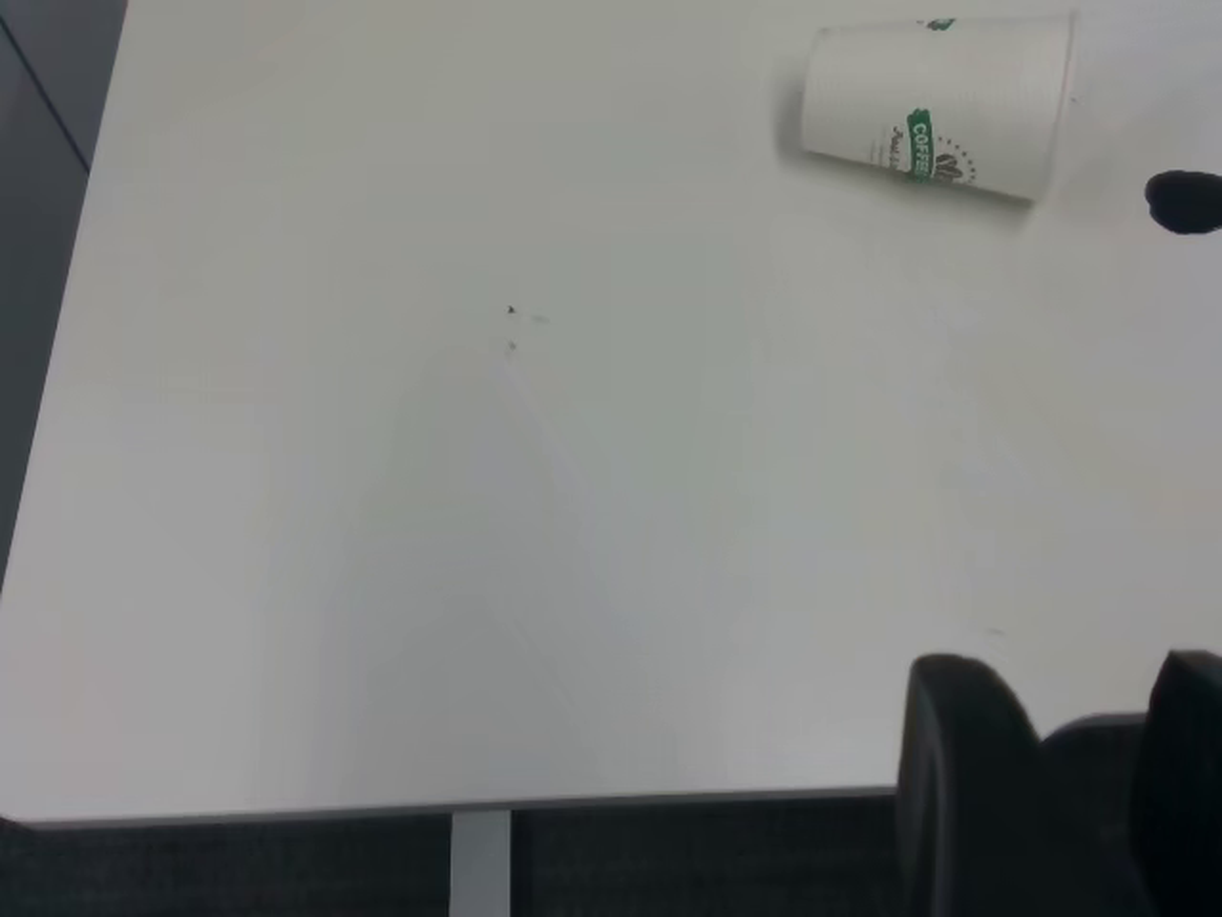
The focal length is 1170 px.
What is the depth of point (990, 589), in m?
0.49
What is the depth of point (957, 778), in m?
0.10
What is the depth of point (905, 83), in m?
0.55
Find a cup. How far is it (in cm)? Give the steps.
Location: (936, 106)
Opposite edges: (808, 63), (1059, 110)
Apparent size = √((1059 - 808)² + (110 - 63)²) = 255 px
Physical size ≈ 11.8 cm
Distance from the camera = focal length × physical size / apparent size = 1170 × 11.8 / 255 = 54.1 cm
